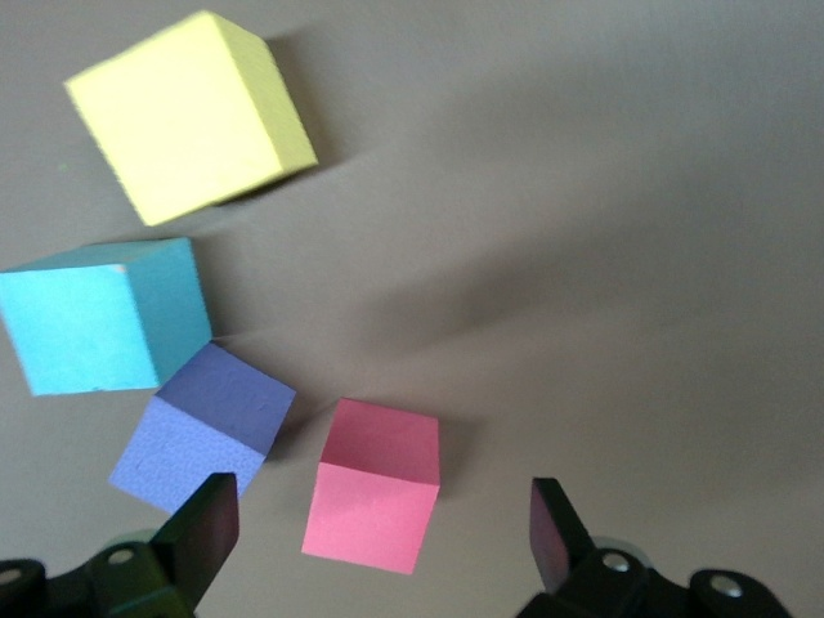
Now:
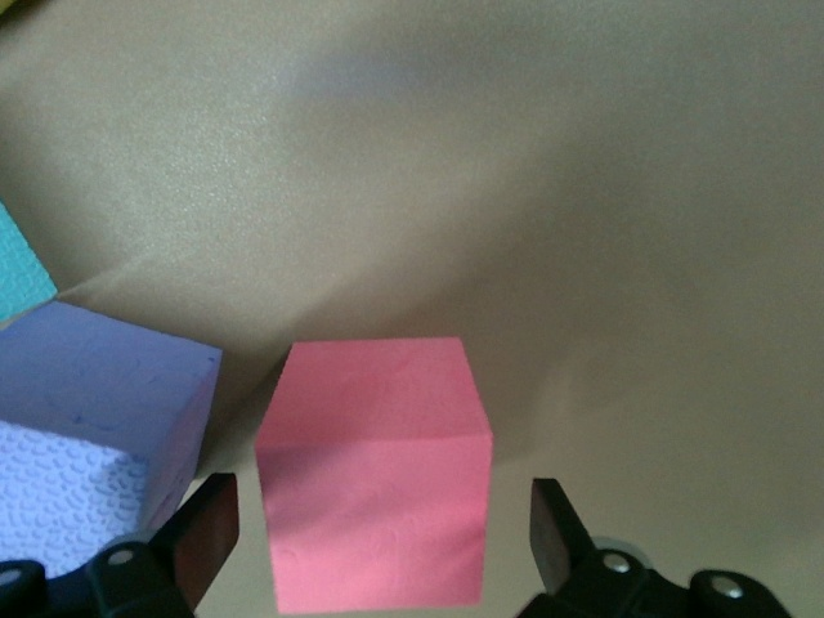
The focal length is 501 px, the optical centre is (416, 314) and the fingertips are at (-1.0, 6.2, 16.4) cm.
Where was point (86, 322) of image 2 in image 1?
[227, 360]
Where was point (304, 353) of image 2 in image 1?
[346, 407]
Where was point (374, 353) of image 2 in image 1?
[387, 418]
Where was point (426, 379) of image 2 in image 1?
[413, 443]
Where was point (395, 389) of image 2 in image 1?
[395, 446]
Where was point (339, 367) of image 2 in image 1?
[365, 423]
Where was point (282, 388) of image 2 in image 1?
[333, 430]
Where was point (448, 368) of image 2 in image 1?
[426, 439]
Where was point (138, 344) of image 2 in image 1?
[254, 380]
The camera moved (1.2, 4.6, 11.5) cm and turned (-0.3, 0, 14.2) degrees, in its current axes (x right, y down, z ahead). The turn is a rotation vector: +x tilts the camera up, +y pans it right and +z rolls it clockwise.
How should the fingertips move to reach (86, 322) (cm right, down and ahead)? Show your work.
Same point in image 1: (227, 360)
Lens distortion: small
With the camera's turn undone = (227, 360) rotated by (0.3, 0, -14.2) degrees = (244, 402)
Parallax in x = 244 - 86 = 158 px
Pixels from centre = 244 - 416 = -172 px
Depth = (focal length * move right - pixels from centre * move ahead) / parallax = (501 * 1.2 - (-172) * 11.5) / 158 = (601.2 - (-1978)) / 158 = 2579.2 / 158 = 16.3 cm
Right of the camera = (x - centre x) * depth / focal length = (86 - 416) * 16.3 / 501 = -10.7 cm
Down from the camera = (y - centre y) * depth / focal length = (322 - 314) * 16.3 / 501 = 0.3 cm
Offset = (right, down, depth) - fingertips = (-10.7, 0.3, 16.3) - (-1.0, 6.2, 16.4) = (-9.7, -5.9, -0.1) cm
Between the fingers? no
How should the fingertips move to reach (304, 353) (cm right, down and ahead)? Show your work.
Same point in image 1: (346, 407)
Lens distortion: small
With the camera's turn undone = (346, 407) rotated by (0.3, 0, -14.2) degrees = (371, 419)
Parallax in x = 371 - 304 = 67 px
Pixels from centre = 371 - 416 = -45 px
Depth = (focal length * move right - pixels from centre * move ahead) / parallax = (501 * 1.2 - (-45) * 11.5) / 67 = (601.2 - (-517.5)) / 67 = 1118.7 / 67 = 16.7 cm
Right of the camera = (x - centre x) * depth / focal length = (304 - 416) * 16.7 / 501 = -3.7 cm
Down from the camera = (y - centre y) * depth / focal length = (353 - 314) * 16.7 / 501 = 1.3 cm
Offset = (right, down, depth) - fingertips = (-3.7, 1.3, 16.7) - (-1.0, 6.2, 16.4) = (-2.7, -4.9, 0.3) cm
Between the fingers? no
